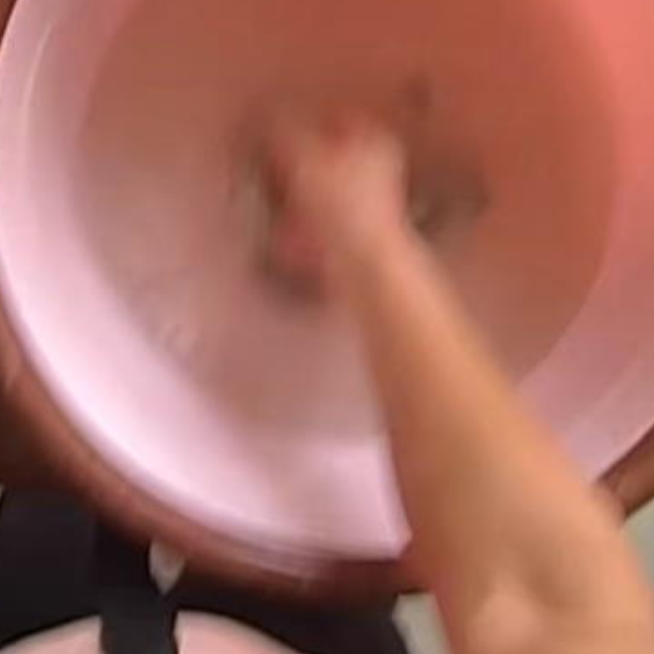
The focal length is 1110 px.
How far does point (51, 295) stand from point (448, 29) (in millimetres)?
279

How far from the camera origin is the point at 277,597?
1.757 ft

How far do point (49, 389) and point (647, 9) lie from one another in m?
0.378

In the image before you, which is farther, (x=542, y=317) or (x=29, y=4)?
(x=542, y=317)

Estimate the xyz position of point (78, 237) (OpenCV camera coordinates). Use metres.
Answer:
(-0.139, -0.050, 0.612)

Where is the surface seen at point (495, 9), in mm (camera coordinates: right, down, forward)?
(96, -181, 646)

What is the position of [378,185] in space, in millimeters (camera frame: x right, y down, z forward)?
(25, -71, 565)

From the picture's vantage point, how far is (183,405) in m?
0.628

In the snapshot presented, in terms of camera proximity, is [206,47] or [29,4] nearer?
[29,4]

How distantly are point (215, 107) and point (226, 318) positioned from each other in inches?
4.95

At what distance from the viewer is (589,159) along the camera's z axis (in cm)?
65.7

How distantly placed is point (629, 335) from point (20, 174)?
34.1 cm

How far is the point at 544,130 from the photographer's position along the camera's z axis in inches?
25.98

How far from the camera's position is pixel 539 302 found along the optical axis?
0.683m

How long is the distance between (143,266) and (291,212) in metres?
0.117

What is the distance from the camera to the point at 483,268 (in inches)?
26.99

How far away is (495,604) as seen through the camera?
0.417 meters

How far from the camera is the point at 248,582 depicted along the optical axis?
532 millimetres

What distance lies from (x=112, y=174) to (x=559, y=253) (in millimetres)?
269

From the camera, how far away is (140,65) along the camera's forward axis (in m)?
0.631
